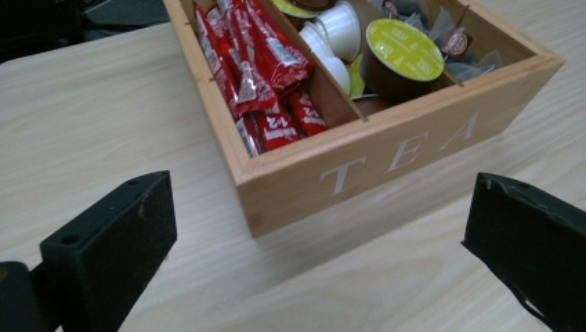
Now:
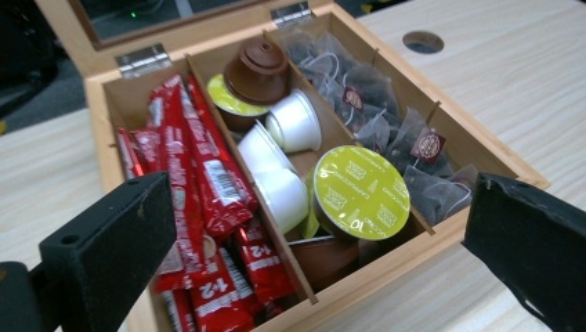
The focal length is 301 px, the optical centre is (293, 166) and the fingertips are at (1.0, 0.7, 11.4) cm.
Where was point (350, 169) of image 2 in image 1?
[394, 32]
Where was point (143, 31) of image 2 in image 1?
out of view
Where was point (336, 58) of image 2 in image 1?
out of view
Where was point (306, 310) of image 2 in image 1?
[359, 126]
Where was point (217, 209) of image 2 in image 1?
[279, 69]
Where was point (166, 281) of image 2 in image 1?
[242, 107]
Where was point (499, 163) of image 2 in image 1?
[520, 47]
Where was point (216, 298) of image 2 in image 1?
[279, 129]
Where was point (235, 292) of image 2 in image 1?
[294, 130]
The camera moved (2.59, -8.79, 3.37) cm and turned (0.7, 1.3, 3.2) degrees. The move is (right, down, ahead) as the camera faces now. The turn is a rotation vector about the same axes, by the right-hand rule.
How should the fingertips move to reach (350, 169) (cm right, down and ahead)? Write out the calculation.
Match in image 1: (394, 32)
Lens distortion: small
Corrected for the turn = (394, 32) rotated by (-0.7, -1.3, -3.2) degrees = (379, 32)
Disparity in y = 32 - 169 = -137 px
Pixels from centre = 32 - 166 = -134 px
Depth = (focal length * move down - pixels from centre * move ahead) / disparity = (301 * (-8.79) - (-134) * 3.37) / (-137) = (-2645.79 - (-451.58)) / (-137) = -2194.21 / (-137) = 16.0 cm
Right of the camera = (x - centre x) * depth / focal length = (350 - 293) * 16.0 / 301 = 3.0 cm
Down from the camera = (y - centre y) * depth / focal length = (169 - 166) * 16.0 / 301 = 0.2 cm
Offset = (right, down, depth) - fingertips = (3.0, 0.2, 16.0) - (1.0, 0.7, 11.4) = (2.0, -0.5, 4.6) cm
Is that point where the fingertips would close? no
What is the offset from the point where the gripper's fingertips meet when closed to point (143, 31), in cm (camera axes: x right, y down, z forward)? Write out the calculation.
Match in image 1: out of view, so can't triangulate
Depth: about 24.0 cm
Right of the camera: about -12.1 cm
Down from the camera: about -10.9 cm
Offset = (right, down, depth) - fingertips = (-12.1, -10.9, 24.0) - (1.0, 0.7, 11.4) = (-13.1, -11.6, 12.6) cm
Is that point where the fingertips would close? no
